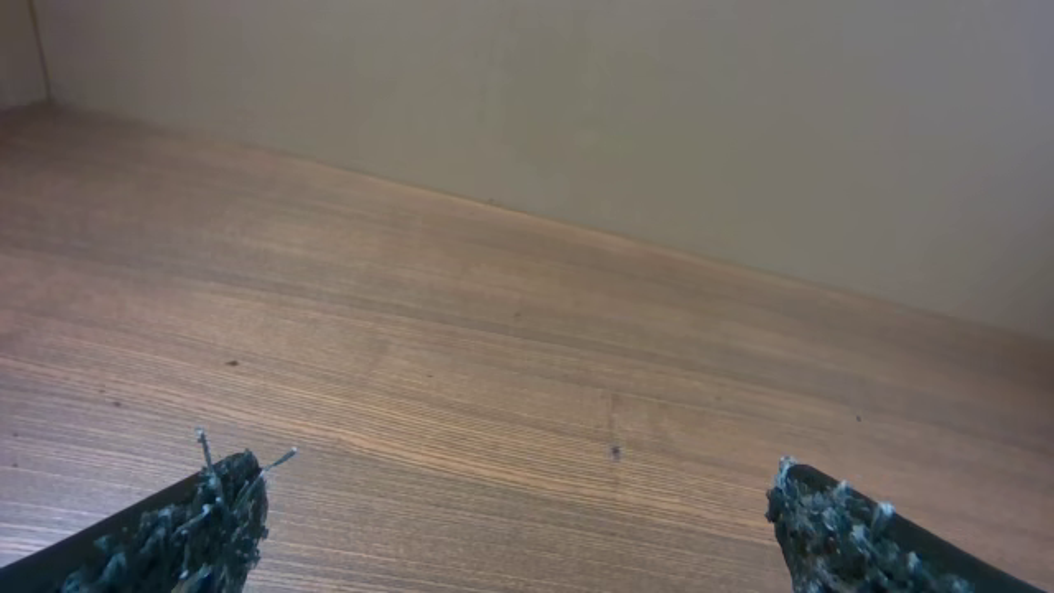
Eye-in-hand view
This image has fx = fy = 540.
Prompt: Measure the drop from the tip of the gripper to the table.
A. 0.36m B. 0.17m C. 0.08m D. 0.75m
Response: B.

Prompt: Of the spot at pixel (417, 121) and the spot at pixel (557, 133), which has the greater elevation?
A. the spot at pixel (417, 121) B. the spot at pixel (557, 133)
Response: B.

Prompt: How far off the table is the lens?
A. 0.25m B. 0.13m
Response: A.

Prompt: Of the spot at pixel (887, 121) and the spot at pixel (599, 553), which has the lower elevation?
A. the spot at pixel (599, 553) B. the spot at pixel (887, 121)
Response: A.

